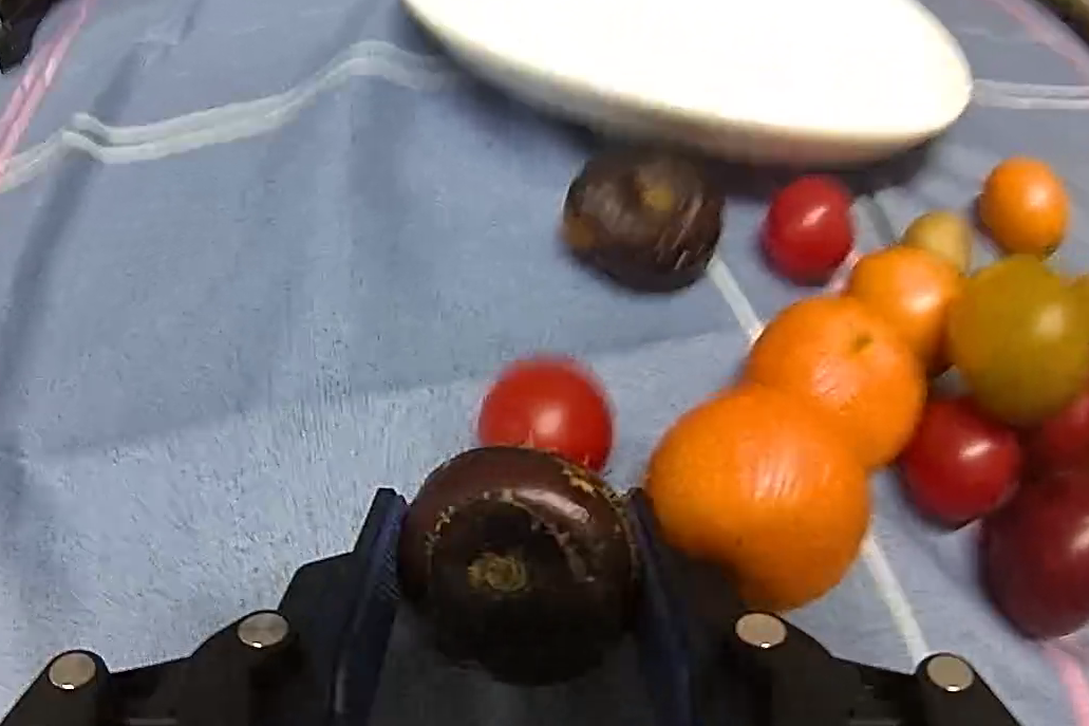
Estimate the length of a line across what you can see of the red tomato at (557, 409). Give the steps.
Physical size ≈ 2.6 cm
Edges: (487, 394), (612, 422)
Apparent size = √((612 − 487)² + (422 − 394)²) = 128 px
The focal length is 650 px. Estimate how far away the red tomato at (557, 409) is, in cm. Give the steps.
Depth = focal length × physical size / apparent size = 650 × 2.6 / 128 = 13.2 cm
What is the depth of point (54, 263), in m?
0.18
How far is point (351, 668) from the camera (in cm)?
7.5
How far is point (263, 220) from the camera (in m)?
0.19
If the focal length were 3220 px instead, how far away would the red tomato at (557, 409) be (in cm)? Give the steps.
Depth = focal length × physical size / apparent size = 3220 × 2.6 / 128 = 65.4 cm
